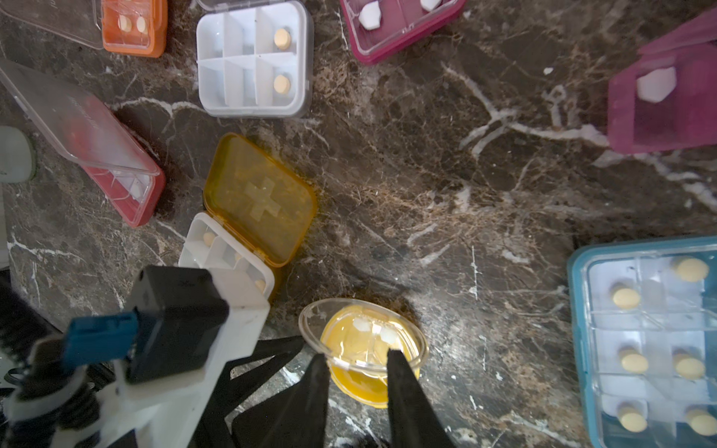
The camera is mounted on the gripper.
Input: Roughly how far is point (320,109) from point (302,227) in the actual scene (inches)? A rough figure will do. Reply in plain English.
Output: Roughly 3 inches in a straight line.
Input: Compute the depth of point (602,80) in camera coordinates. Measure in inches. A rough figure will do. Reply in plain English.
Output: It's about 5 inches away.
Input: Which has the lower depth value, point (302,227) or point (589,238)? Reply in plain English.
Output: It looks like point (589,238) is nearer.
